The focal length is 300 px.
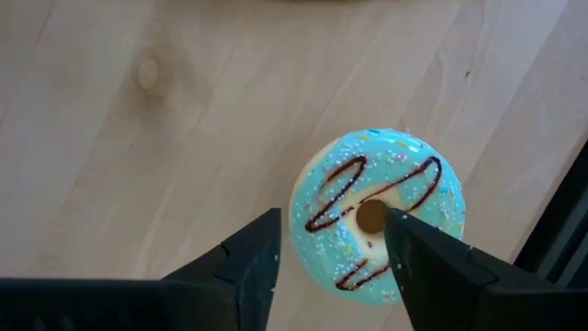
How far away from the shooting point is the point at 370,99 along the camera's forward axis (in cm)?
15.8

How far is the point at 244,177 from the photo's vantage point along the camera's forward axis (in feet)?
0.540

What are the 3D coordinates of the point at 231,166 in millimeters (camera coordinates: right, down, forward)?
(-36, -1, 164)

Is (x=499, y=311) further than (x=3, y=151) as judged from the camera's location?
No

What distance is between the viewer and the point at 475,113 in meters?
0.158

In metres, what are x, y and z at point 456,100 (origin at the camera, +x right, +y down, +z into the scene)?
(0.085, -0.036, 0.158)

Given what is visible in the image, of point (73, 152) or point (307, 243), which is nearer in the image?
point (307, 243)

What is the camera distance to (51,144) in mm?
165

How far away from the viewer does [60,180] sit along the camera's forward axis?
16.7 cm

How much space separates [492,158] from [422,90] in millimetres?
54

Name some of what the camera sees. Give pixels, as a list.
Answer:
- turquoise-iced ring donut [377, 213]

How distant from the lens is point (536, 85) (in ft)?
0.511

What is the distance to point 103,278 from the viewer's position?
173 millimetres

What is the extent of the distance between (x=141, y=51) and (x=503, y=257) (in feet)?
0.755

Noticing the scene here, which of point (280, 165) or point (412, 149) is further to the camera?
point (280, 165)

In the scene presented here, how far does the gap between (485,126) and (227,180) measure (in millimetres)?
143

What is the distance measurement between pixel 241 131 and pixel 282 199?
0.043 m

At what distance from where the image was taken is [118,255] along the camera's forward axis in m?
0.171
